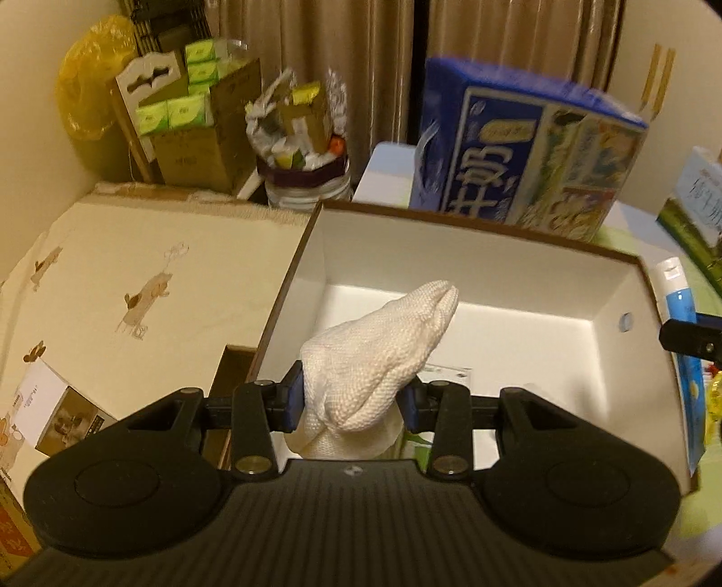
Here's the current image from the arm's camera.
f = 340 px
The scene depth at pixel [518, 160] is 30.0 cm.
Of pixel [320, 71] and pixel [98, 269], the camera is farther from pixel [320, 71].
By my estimate, pixel [164, 174] is 97.9 cm from the camera.
Out of pixel [555, 286] and pixel [89, 323], closest to the camera is pixel [555, 286].
The photo places pixel [318, 290] at a depth of 34.5 cm.
